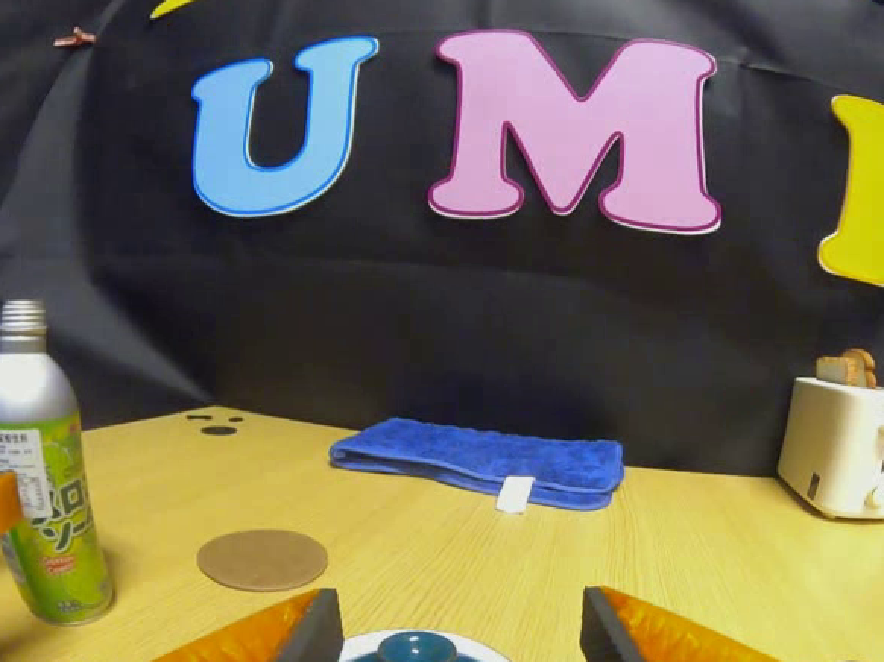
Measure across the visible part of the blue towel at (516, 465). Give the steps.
Physical size ≈ 36.4 cm
Edges: (332, 446), (620, 477)
Apparent size = sqrt((620 - 332)^2 + (477 - 446)^2) = 290 px
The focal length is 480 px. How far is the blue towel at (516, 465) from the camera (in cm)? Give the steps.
Depth = focal length * physical size / apparent size = 480 * 36.4 / 290 = 60.2 cm
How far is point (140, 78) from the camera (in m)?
0.582
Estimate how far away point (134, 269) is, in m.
0.726
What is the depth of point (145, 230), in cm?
69.0
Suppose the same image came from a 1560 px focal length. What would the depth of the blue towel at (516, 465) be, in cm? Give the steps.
Depth = focal length * physical size / apparent size = 1560 * 36.4 / 290 = 195.8 cm
